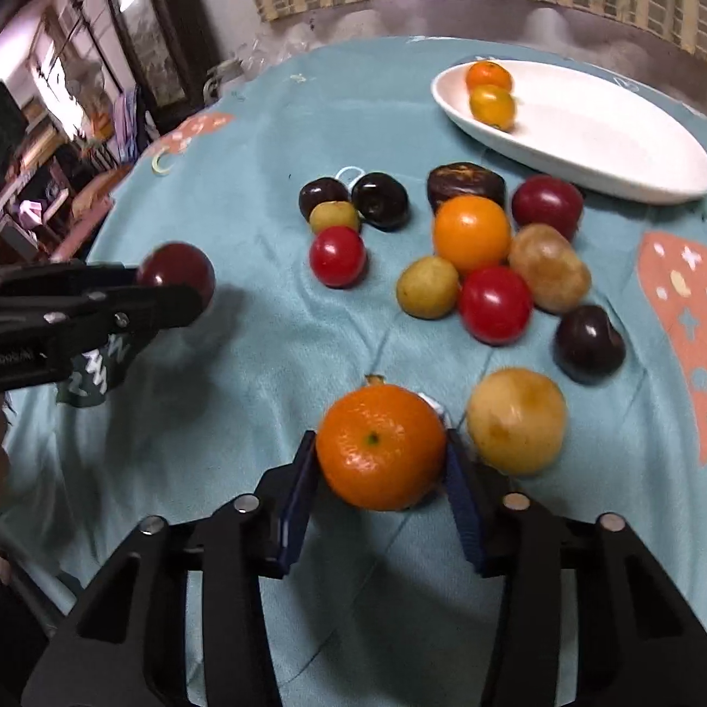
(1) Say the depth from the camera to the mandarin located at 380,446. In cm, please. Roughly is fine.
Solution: 10 centimetres
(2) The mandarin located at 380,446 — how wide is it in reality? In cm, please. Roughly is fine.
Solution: 4 centimetres
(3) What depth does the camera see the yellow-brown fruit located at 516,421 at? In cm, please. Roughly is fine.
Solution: 10 centimetres
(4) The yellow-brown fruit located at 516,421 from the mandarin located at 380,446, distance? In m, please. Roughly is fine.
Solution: 0.04 metres
